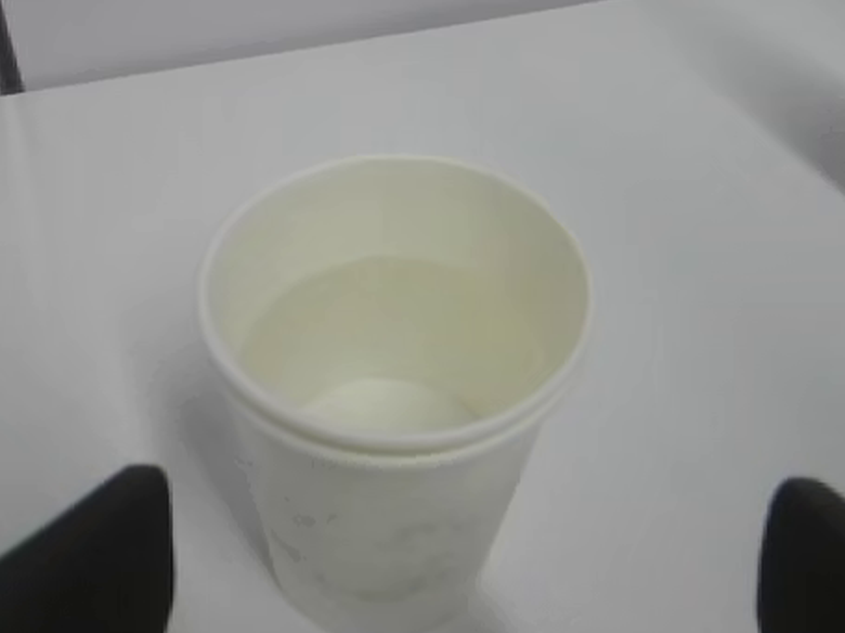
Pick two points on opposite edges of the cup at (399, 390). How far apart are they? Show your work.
True span ≈ 6.1 cm
Edges: (242, 438), (585, 335)
Span in pixels = sqrt((585 - 242)^2 + (438 - 335)^2) = 358 px
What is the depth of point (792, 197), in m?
0.341
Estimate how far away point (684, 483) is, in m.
0.237
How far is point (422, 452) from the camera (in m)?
0.136
